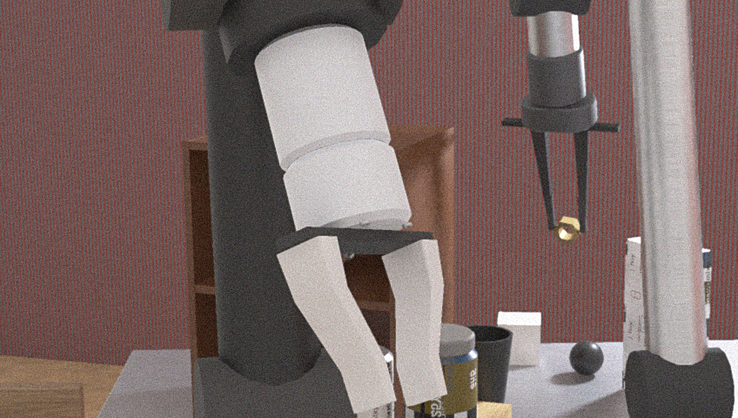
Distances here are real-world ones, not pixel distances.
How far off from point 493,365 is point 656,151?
36.5 cm

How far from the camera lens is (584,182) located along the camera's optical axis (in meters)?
1.417

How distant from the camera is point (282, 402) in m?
1.015

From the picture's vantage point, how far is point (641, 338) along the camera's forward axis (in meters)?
1.434

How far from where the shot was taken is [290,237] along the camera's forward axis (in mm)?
603

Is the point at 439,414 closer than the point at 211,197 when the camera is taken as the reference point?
No

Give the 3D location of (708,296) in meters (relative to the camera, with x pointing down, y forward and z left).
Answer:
(0.092, 1.389, -0.359)

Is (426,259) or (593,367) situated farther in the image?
(593,367)

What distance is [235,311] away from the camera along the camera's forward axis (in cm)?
102.5

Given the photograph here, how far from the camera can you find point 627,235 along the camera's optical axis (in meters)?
3.960

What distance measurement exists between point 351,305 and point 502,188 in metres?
3.471

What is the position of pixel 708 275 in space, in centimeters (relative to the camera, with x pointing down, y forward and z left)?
(7.0, 138.4, -35.8)

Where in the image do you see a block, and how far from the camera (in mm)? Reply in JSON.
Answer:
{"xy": [523, 337], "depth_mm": 1554}

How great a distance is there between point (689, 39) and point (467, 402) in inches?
14.73

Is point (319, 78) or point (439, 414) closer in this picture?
point (319, 78)

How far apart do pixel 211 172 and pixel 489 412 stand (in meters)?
0.449

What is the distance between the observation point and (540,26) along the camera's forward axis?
1331 millimetres

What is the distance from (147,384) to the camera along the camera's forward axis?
4.953 feet
